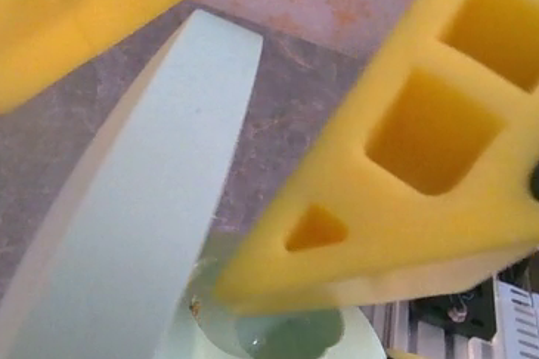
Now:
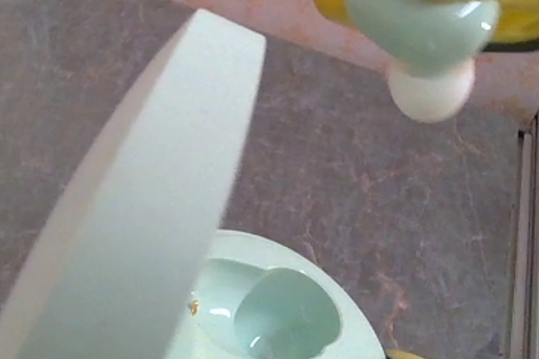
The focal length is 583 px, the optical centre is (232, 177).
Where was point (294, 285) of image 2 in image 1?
moved
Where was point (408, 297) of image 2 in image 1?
hidden
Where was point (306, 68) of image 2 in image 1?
hidden
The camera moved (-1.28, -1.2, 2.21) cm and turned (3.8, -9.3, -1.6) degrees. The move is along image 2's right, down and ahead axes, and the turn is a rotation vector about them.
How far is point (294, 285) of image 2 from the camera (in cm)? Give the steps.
Same point in image 1: it moved, so can't triangulate
Estimated depth ≈ 8.9 cm
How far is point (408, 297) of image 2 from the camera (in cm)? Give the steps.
Same point in image 1: hidden, so can't triangulate
Estimated depth ≈ 44.7 cm
